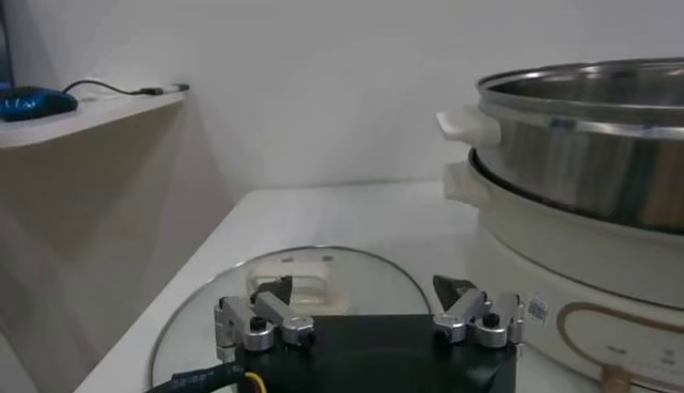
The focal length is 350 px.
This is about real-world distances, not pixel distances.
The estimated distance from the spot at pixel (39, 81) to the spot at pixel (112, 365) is 63.6 centimetres.
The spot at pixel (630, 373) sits 24.2 centimetres from the camera.
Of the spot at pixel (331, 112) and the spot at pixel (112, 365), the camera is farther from the spot at pixel (331, 112).
